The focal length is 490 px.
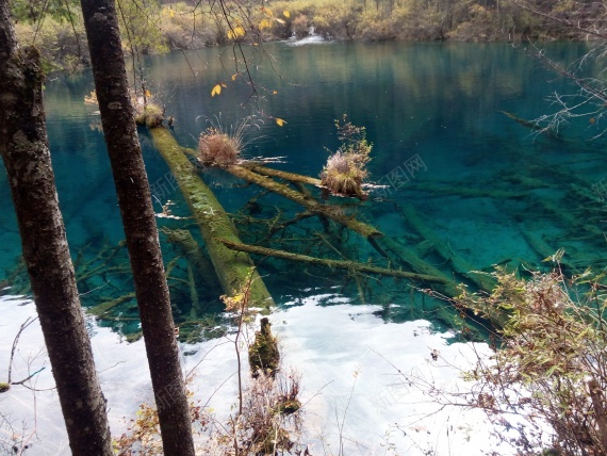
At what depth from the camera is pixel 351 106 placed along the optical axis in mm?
20730

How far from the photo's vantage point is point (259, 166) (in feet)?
43.6

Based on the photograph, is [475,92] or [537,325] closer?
[537,325]

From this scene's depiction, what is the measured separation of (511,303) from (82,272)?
710cm

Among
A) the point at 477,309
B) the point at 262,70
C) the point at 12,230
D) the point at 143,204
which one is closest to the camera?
the point at 143,204

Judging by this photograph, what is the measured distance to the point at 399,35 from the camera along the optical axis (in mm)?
46174

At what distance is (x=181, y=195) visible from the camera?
12.3 m

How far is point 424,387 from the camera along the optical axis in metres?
4.98

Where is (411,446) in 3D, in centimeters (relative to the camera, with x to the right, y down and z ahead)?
(95, 193, 426)

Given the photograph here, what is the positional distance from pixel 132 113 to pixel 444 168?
11.7m

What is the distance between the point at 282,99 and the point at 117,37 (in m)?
21.4

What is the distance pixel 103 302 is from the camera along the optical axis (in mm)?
7341

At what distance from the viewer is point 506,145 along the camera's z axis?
14923 mm

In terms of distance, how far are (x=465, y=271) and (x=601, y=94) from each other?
157 inches

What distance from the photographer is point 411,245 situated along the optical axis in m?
8.70

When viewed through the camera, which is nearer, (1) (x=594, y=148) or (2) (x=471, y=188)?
(2) (x=471, y=188)

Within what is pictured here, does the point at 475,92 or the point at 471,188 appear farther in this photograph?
the point at 475,92

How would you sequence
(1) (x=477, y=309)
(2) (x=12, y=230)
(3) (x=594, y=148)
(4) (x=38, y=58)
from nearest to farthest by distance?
(4) (x=38, y=58) → (1) (x=477, y=309) → (2) (x=12, y=230) → (3) (x=594, y=148)

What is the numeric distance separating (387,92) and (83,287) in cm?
1831

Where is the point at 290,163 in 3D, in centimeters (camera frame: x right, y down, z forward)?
(-39, -187, 1410)

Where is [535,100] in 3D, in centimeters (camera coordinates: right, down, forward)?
(904, -497, 1898)

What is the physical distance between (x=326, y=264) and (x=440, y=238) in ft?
8.18

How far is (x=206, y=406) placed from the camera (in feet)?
15.5
